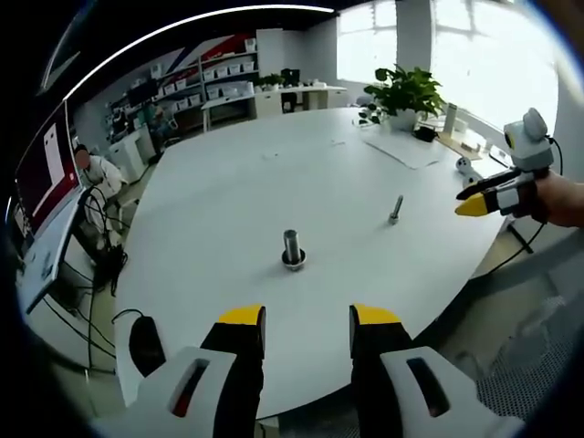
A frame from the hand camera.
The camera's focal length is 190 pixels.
- What's the depth of point (x=317, y=338) in this frame?
- Approximately 21.4 centimetres
- What is the true 3D distance from point (x=156, y=130) to point (x=294, y=318)?
- Approximately 467.6 centimetres
- Which is the closer of the two, point (x=357, y=184) or point (x=422, y=363)?
- Point (x=422, y=363)
- I want to know how far point (x=156, y=130) is from the camera.
- Approximately 291.9 centimetres
- Who's closer to the camera, point (x=294, y=318) or point (x=443, y=163)?
- Point (x=294, y=318)
